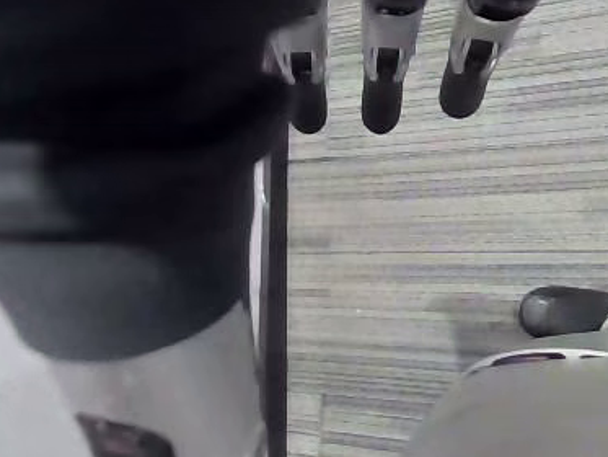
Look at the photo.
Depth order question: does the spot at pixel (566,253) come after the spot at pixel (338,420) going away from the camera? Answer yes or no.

No

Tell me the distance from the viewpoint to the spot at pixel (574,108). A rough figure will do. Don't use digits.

Fifty-nine centimetres

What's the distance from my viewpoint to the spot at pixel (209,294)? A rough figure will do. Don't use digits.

Seven centimetres

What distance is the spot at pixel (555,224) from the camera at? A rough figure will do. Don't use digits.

Fifty-nine centimetres

